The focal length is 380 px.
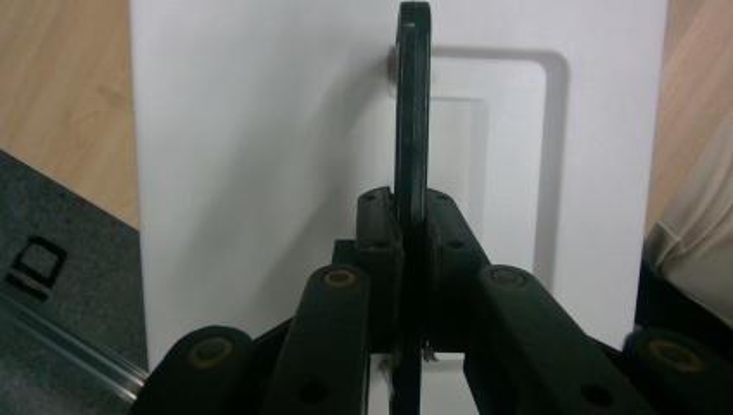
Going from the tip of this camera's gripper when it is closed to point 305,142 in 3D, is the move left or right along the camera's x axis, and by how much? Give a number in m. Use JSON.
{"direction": "left", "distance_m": 0.039}

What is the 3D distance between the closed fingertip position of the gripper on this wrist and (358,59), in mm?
97

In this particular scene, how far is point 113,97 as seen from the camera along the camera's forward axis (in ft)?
0.949

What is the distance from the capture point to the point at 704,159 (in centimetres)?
30.4

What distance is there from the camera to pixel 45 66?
11.48 inches

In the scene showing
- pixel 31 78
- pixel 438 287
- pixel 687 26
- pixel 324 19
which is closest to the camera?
pixel 438 287

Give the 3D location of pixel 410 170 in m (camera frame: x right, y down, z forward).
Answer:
(0.011, -0.009, 0.090)

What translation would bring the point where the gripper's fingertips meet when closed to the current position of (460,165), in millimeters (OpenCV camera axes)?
(39, -29, 80)

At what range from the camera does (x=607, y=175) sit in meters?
0.193

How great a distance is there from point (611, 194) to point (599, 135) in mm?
31

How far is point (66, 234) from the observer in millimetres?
973

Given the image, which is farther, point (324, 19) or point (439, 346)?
point (324, 19)

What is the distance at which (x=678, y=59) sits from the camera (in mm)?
262

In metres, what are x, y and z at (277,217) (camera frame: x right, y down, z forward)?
(-0.043, 0.004, 0.182)

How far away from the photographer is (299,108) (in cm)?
17.5

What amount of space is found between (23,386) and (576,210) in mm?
1404

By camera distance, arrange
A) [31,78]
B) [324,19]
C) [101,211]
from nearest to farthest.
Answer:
[324,19] → [31,78] → [101,211]

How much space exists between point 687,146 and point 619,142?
124mm

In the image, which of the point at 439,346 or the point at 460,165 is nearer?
the point at 439,346

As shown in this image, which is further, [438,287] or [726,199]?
[726,199]

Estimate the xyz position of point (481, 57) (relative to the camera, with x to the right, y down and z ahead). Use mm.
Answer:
(56, -73, 183)

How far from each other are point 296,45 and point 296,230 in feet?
0.282

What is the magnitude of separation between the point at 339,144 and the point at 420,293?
106mm

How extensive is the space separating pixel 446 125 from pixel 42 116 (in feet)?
1.035

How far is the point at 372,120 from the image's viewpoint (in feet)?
0.582

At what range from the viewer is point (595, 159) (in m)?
0.192

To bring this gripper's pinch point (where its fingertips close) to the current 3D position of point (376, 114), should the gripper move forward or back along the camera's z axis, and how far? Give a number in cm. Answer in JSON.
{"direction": "forward", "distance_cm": 6.4}
